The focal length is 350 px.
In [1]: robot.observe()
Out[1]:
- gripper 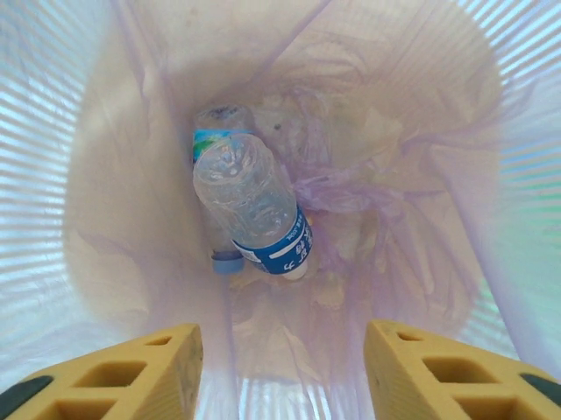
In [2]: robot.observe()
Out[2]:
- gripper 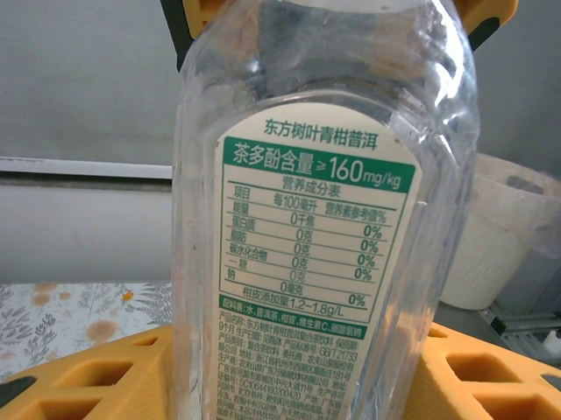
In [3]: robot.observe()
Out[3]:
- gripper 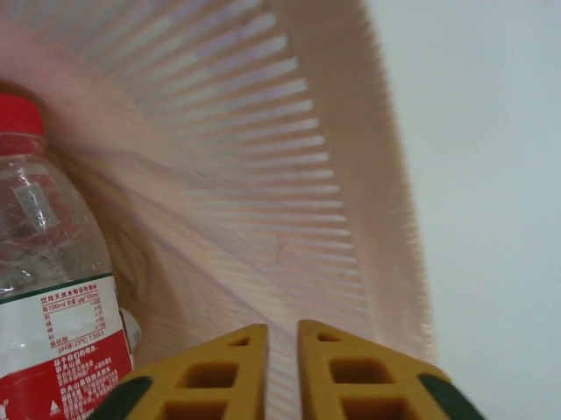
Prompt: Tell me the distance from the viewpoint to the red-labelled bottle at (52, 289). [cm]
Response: 13.3

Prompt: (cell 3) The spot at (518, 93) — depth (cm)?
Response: 16.8

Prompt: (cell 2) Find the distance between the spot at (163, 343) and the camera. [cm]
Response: 7.9

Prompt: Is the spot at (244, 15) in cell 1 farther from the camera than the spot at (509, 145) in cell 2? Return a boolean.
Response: false

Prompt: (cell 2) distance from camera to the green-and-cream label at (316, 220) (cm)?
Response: 5.9

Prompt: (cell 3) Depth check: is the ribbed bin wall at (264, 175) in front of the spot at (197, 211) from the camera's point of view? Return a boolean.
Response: true

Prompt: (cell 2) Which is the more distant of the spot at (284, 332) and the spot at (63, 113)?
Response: spot at (63, 113)

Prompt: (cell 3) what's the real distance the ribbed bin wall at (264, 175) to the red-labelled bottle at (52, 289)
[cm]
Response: 9.4

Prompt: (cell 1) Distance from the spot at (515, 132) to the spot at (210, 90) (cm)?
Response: 22.0

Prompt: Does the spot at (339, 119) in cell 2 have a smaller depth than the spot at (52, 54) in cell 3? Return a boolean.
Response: true

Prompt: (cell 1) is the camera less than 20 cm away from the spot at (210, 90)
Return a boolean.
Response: false

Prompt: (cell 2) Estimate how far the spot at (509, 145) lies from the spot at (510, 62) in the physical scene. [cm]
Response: 20.3

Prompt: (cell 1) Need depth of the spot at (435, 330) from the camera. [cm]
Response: 20.5

